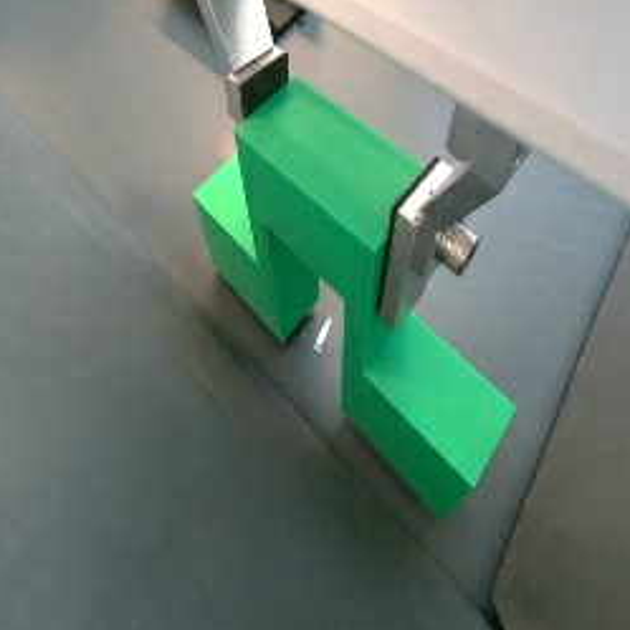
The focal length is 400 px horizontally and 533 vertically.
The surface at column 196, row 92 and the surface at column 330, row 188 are 22.3 centimeters apart.
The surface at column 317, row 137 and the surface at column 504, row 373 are 15.0 centimeters apart.
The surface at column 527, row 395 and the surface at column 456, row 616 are 9.9 centimeters apart.
